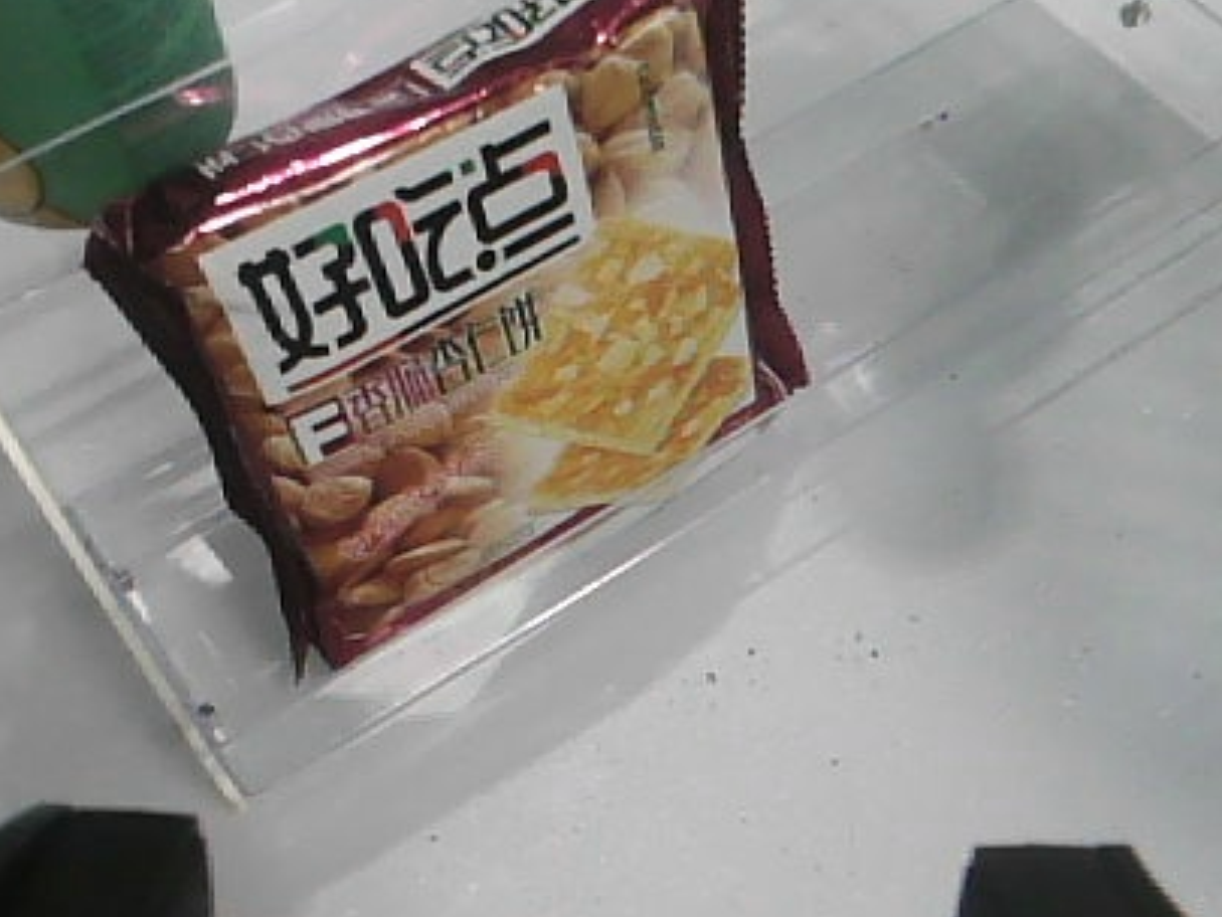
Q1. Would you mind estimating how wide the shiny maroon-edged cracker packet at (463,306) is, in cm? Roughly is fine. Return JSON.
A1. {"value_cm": 13}

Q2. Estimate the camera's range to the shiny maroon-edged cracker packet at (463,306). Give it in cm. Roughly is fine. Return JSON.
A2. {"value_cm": 30}

